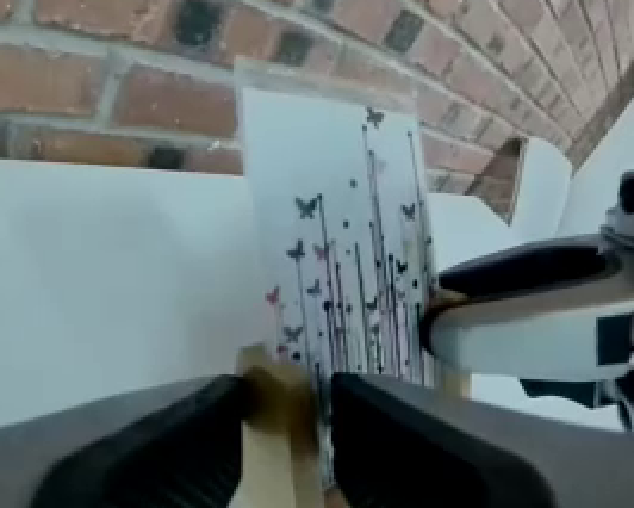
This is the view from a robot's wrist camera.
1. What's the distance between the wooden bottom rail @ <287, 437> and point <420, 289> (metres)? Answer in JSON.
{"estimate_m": 0.075}
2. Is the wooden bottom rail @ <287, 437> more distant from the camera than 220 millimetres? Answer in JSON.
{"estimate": false}
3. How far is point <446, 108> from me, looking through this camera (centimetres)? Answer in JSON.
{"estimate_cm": 44.3}
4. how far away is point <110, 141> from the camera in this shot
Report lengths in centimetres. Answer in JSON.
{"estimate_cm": 23.3}
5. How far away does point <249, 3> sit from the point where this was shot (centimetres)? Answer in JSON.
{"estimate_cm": 21.1}
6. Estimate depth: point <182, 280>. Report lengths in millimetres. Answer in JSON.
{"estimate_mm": 203}
